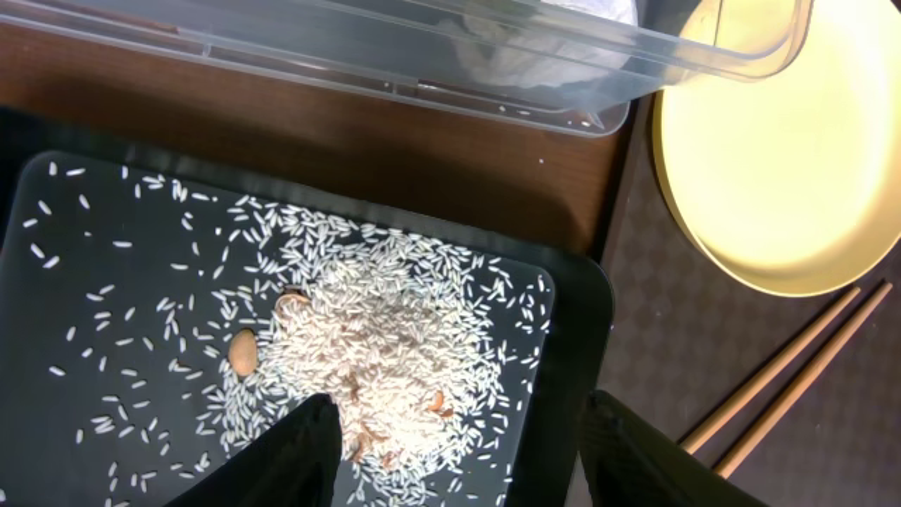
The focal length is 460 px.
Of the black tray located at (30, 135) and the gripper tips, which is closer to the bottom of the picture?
the gripper tips
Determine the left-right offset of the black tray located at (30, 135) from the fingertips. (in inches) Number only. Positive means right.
-6.5
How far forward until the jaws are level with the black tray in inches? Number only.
4.2
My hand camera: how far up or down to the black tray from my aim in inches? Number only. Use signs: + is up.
1.4
